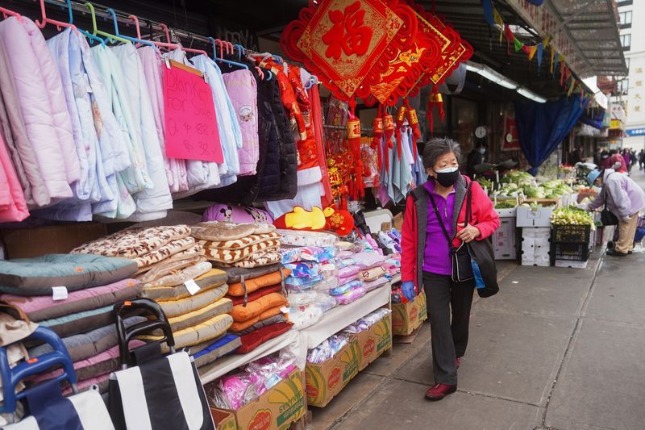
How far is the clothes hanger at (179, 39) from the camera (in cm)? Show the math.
Opposite edges: (149, 33), (207, 52)
True size ≈ 37.6 cm
Size in the image = √((207 - 149)² + (52 - 33)²) = 61 px
Focal length ≈ 450 px
Distance from the camera = focal length · true size / size in the image = 450 · 37.6 / 61 = 277.4 cm
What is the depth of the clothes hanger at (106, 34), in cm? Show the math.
Opposite edges: (86, 2), (129, 43)
True size ≈ 31.7 cm
Size in the image = √((129 - 86)² + (43 - 2)²) = 59 px
Distance from the camera = focal length · true size / size in the image = 450 · 31.7 / 59 = 241.8 cm
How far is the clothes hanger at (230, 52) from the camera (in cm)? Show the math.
Opposite edges: (211, 56), (246, 56)
True size ≈ 24.3 cm
Size in the image = 246 - 211 = 35 px
Distance from the camera = focal length · true size / size in the image = 450 · 24.3 / 35 = 312.4 cm
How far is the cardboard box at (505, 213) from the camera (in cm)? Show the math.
Opposite edges: (495, 209), (516, 207)
True size ≈ 36.9 cm
Size in the image = √((516 - 495)² + (209 - 207)²) = 21 px
Distance from the camera = focal length · true size / size in the image = 450 · 36.9 / 21 = 790.7 cm
